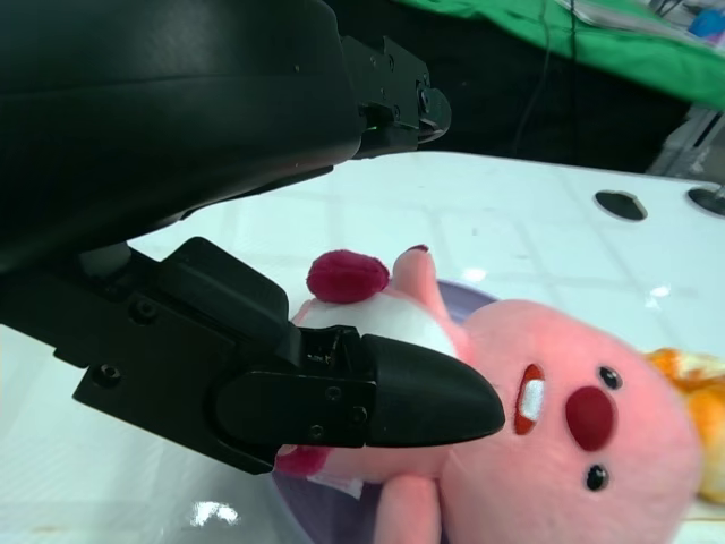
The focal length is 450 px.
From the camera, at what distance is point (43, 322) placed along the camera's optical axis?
0.08 m

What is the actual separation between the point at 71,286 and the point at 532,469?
0.15 meters

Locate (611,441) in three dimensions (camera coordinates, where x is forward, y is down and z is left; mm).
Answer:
(167, 63, -91)

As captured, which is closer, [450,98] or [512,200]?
[512,200]

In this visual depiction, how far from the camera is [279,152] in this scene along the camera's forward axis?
0.07 metres

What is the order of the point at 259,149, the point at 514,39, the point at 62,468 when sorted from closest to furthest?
the point at 259,149 < the point at 62,468 < the point at 514,39

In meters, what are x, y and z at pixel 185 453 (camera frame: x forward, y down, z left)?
(0.233, 0.095, 0.096)

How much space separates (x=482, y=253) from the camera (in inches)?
16.07

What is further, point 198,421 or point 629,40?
point 629,40

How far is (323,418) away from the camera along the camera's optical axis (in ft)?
0.33

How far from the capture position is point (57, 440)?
8.88 inches

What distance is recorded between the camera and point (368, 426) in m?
0.10

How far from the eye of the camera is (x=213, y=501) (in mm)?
219

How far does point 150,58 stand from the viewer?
56mm

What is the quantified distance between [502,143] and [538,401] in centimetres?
72.0

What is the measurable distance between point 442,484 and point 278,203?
11.79 inches

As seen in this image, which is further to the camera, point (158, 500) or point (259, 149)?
point (158, 500)

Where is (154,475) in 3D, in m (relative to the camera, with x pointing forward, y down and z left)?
(0.223, 0.102, 0.107)

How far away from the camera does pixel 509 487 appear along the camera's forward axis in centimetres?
15.8

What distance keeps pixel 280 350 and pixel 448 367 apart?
1.82 inches

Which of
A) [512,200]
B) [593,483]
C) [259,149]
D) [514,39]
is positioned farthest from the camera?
[514,39]

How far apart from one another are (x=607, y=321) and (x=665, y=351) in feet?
0.16

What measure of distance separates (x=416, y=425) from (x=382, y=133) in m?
0.08
